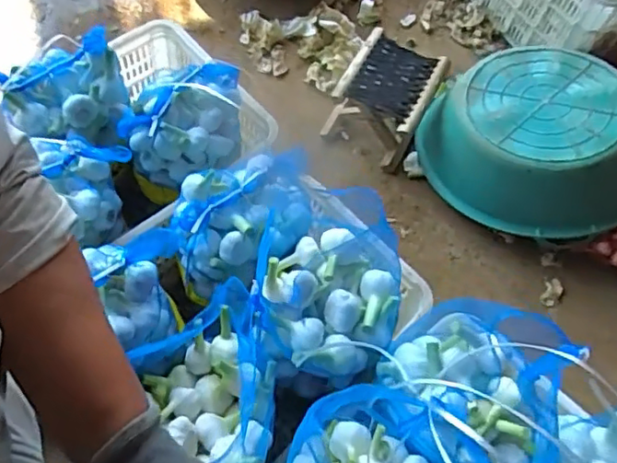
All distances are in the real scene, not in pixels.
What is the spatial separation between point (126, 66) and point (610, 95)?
1066 mm

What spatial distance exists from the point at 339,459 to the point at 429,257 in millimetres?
730

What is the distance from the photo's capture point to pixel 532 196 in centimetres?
131.6

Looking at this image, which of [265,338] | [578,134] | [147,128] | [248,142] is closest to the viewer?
[265,338]

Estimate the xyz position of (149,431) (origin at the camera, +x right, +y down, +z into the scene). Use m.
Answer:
(-0.099, 0.123, 0.357)

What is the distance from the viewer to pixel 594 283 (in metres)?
1.445

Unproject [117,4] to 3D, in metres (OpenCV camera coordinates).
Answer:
(-0.565, -0.674, 1.600)

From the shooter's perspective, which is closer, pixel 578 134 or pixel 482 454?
pixel 482 454

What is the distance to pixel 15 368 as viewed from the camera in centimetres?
35.5

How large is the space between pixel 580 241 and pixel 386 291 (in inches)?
26.17

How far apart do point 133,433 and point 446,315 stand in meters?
0.593

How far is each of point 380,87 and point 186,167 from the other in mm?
601

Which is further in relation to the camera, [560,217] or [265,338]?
[560,217]

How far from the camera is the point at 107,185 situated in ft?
3.116

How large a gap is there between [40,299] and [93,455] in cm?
10.1

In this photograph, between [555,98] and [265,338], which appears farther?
[555,98]

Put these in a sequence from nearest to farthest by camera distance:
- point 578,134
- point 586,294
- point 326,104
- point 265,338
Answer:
point 265,338 < point 578,134 < point 586,294 < point 326,104

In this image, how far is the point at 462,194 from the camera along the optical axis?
141.3 centimetres

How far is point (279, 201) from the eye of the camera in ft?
3.160

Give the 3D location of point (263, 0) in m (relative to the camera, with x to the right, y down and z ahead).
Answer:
(-0.137, -0.711, 1.709)

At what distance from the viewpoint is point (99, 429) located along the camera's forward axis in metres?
0.353

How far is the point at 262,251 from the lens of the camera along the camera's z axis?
90.6 cm

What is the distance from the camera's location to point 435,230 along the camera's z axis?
1.469 m
